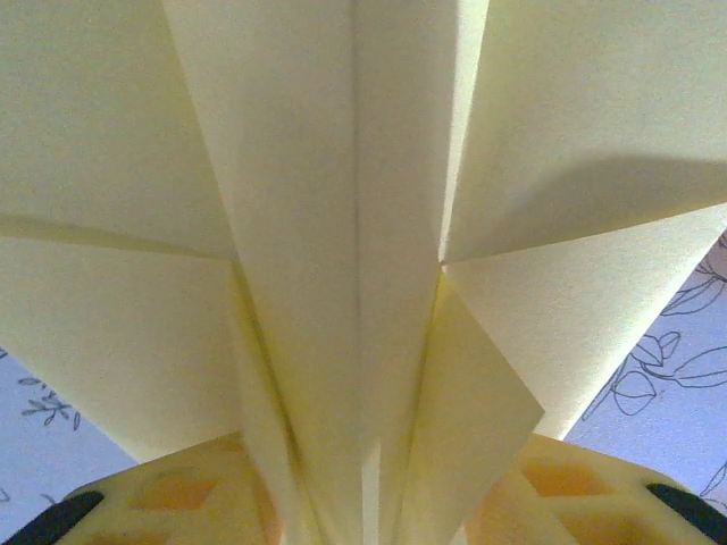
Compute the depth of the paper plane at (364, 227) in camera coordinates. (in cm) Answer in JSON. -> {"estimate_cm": 6.5}
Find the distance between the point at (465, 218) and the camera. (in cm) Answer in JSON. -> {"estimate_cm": 7.2}
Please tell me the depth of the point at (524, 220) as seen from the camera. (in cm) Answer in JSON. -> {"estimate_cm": 7.3}
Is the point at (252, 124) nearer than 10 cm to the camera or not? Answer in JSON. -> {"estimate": true}
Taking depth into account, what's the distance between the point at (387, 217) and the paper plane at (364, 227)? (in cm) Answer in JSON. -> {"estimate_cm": 0.4}
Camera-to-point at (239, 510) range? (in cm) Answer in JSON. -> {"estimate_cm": 6.1}
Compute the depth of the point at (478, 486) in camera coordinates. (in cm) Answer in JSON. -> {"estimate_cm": 6.4}
